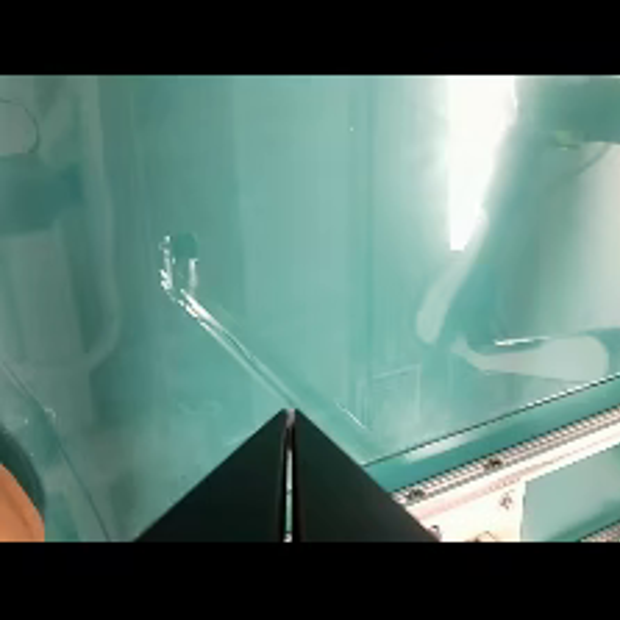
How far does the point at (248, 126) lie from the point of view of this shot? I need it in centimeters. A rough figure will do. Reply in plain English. The point at (248, 126) lies at roughly 34 centimeters from the camera.
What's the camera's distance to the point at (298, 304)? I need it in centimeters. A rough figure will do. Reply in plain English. From the lens, the point at (298, 304) is about 38 centimeters away.
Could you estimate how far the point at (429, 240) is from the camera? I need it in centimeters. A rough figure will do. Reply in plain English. From the lens, the point at (429, 240) is about 41 centimeters away.
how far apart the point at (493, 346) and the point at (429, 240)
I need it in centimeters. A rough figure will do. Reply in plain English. The distance separating the point at (493, 346) and the point at (429, 240) is roughly 10 centimeters.
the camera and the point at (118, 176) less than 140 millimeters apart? no
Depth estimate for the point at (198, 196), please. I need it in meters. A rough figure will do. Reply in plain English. The camera is separated from the point at (198, 196) by 0.34 meters.
